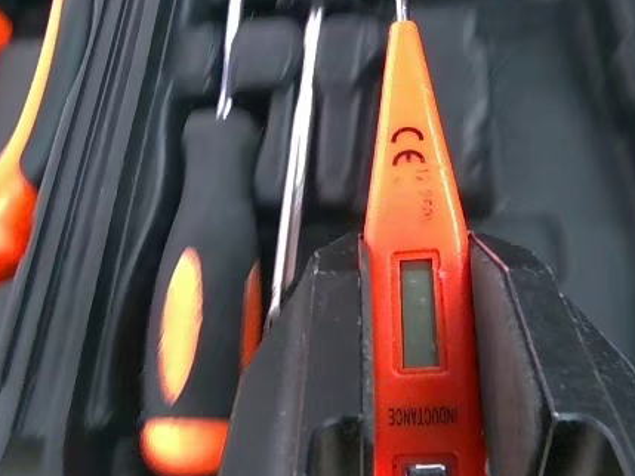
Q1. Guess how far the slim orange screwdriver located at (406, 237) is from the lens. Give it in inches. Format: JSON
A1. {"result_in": 3.5}

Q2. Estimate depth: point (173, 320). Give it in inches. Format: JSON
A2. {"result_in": 5.0}

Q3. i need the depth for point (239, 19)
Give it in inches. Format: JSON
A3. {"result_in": 6.5}

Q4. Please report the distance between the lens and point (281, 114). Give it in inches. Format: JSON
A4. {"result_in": 5.8}

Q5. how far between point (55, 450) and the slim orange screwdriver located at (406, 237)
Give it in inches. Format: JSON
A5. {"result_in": 3.3}

